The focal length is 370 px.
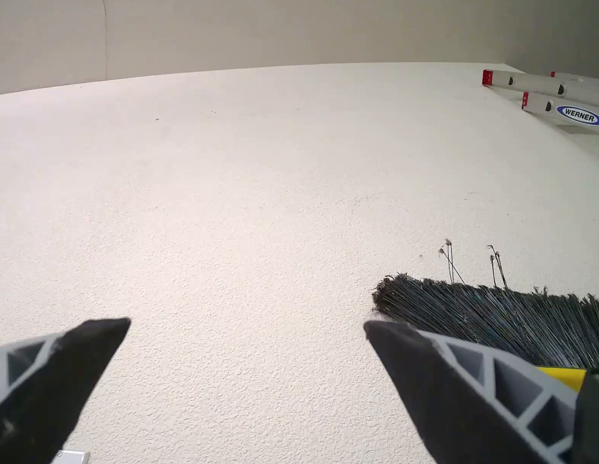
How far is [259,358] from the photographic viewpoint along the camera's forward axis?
492mm

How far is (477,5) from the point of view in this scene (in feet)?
5.889

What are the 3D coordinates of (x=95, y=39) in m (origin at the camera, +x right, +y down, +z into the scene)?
(-1.029, -1.000, 1.692)

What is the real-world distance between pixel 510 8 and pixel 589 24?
54.8cm

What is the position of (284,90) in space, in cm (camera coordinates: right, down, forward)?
(-5.4, -59.6, 153.8)

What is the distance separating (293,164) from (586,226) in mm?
666

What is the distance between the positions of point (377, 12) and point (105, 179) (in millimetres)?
1570

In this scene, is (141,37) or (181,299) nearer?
(181,299)

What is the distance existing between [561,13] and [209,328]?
2.421 meters

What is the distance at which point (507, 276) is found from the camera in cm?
63.3

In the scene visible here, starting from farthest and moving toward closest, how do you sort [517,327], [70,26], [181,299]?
[70,26] → [181,299] → [517,327]

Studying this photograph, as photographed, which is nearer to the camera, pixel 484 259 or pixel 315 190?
pixel 484 259

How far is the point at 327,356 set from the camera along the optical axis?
500 millimetres

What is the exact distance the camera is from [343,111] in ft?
4.256

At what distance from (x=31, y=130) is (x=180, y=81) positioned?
74.7 cm

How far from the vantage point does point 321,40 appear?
1.831 meters

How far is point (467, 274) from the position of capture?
25.03 inches

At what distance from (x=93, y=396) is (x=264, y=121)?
1001 mm

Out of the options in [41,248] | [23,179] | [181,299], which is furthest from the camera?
[23,179]

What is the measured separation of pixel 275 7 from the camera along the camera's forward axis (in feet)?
5.631

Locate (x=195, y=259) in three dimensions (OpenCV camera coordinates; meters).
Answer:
(-0.184, 0.051, 0.654)

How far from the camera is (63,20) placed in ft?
5.286

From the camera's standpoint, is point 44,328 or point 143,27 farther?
point 143,27
